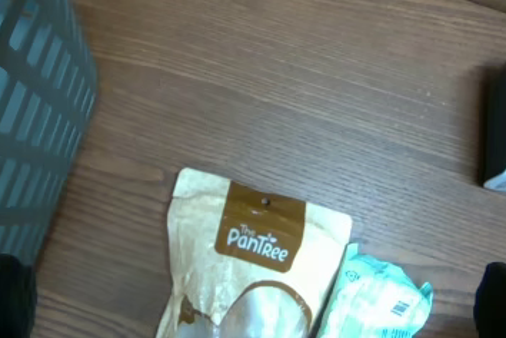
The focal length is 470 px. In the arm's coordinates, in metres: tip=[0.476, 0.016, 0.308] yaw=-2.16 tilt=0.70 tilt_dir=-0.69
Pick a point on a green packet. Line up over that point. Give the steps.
Green packet: pixel (379, 308)
Going straight down, the gripper lands at: (219, 246)
Gap right in the image: about 0.131 m
Gap up in the image: about -0.047 m
Image right, in the arm's axes = (cos(yaw), sin(yaw)) = (cos(-2.16), sin(-2.16)) = (-0.556, -0.831)
Image up, in the arm's axes = (-sin(yaw), cos(yaw)) = (0.831, -0.556)
Move = gap right * image right + gap up * image up = 0.131 * (-0.556, -0.831) + (-0.047) * (0.831, -0.556) = (-0.112, -0.083) m
Goal = tip + move = (0.476, 0.016) + (-0.112, -0.083) = (0.364, -0.067) m
Length of the move = sqrt((-0.112)^2 + (-0.083)^2) = 0.139 m
Lined up already (within 0.02 m)? 0.139 >= 0.02, so no
